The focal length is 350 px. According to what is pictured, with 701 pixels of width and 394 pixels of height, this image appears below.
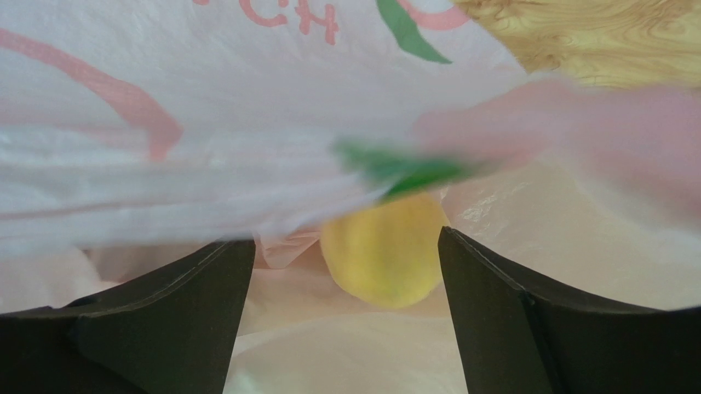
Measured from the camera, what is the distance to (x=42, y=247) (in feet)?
0.874

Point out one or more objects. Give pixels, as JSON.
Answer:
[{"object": "yellow peach", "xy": [383, 254]}]

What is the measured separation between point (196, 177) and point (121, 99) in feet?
0.288

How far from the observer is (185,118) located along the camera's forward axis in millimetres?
267

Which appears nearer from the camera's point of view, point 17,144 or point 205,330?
point 205,330

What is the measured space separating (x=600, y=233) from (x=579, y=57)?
0.422 feet

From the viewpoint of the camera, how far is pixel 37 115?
0.278 meters

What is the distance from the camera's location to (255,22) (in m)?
0.266

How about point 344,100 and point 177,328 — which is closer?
point 177,328

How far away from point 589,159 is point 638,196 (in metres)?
0.043

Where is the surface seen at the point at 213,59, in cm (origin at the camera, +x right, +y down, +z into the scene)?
(-10.1, -10.4, 26.8)

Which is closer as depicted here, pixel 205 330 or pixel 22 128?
pixel 205 330

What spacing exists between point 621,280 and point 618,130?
0.357ft

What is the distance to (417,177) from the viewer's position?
25.3 centimetres

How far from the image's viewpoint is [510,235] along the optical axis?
9.93 inches

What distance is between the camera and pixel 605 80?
25.0cm

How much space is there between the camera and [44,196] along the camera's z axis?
0.272 meters

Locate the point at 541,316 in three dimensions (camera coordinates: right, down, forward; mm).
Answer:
(38, 23, 68)
